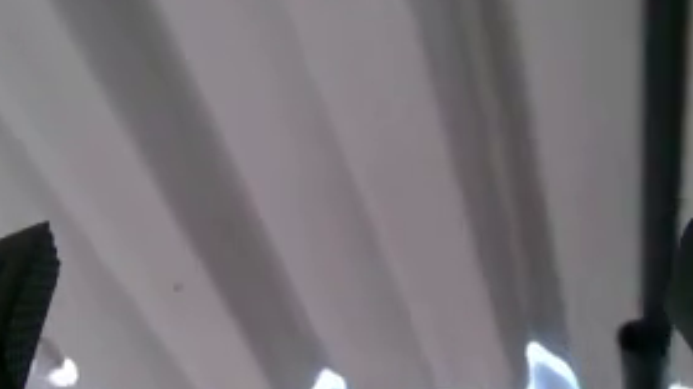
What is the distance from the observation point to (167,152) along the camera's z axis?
930 mm

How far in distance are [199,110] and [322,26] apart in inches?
7.10

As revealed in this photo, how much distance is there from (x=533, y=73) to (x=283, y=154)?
28.2 centimetres

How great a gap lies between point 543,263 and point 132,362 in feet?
2.16

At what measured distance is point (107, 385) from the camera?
131.2 cm

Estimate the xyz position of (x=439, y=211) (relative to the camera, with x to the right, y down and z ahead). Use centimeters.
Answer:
(10.8, 2.2, 95.7)

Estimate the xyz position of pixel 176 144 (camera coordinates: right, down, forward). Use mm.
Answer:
(-195, -56, 921)

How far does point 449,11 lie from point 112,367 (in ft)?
2.69

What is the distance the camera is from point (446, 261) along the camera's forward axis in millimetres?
1023

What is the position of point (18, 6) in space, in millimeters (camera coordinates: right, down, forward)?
(-328, -187, 803)

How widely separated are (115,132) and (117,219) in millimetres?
154

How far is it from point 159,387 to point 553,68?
82.1cm

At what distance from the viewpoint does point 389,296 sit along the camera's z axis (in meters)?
1.07

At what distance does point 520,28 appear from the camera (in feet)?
2.56

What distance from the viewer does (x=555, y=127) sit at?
85.9 cm

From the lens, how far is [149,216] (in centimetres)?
100.5

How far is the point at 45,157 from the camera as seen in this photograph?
0.96m

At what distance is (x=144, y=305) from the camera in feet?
3.75
